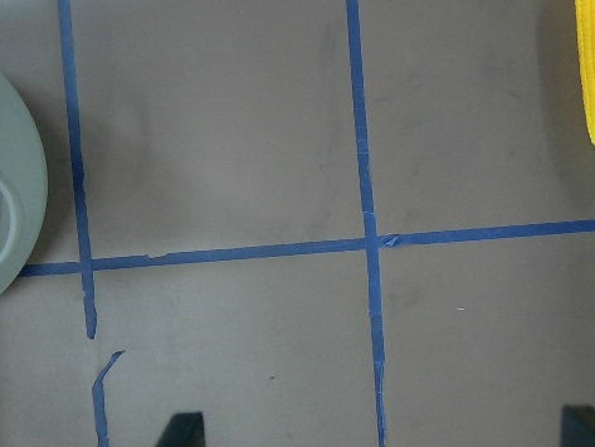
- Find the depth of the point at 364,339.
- About 50.1 cm.
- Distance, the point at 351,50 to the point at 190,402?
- About 33.1 cm.
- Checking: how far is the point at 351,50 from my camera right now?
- About 48.3 cm.
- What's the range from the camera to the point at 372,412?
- About 50.5 cm.
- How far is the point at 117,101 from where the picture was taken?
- About 50.1 cm.
